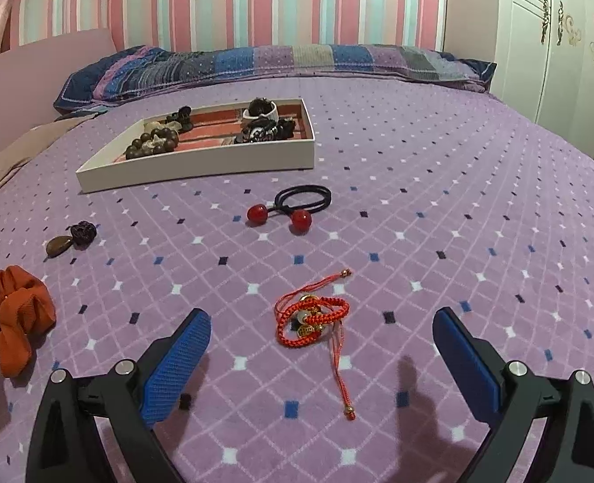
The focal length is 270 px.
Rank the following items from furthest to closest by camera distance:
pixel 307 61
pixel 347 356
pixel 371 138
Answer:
pixel 307 61 > pixel 371 138 > pixel 347 356

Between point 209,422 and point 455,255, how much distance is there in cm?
19.8

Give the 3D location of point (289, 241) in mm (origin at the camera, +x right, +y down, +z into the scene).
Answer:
(-6, 0, 203)

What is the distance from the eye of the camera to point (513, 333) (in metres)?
0.125

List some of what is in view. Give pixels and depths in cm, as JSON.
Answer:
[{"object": "bed", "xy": [474, 175], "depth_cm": 29.4}]

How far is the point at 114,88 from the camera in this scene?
93.6 centimetres

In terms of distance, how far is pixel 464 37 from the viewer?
1.009m

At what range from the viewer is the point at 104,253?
0.200 meters

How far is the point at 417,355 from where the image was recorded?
0.127 m

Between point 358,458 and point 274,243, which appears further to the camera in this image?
point 274,243

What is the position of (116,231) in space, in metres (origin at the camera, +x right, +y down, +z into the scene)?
(-0.177, -0.009, 0.224)

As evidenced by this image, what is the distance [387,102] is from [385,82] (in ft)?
1.353

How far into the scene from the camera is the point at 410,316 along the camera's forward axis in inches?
5.79

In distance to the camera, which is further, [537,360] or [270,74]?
[270,74]

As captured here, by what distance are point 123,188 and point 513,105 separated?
1647 millimetres

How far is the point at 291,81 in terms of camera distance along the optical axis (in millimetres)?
836

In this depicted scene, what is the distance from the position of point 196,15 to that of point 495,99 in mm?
1793

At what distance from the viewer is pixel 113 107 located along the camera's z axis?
0.893m
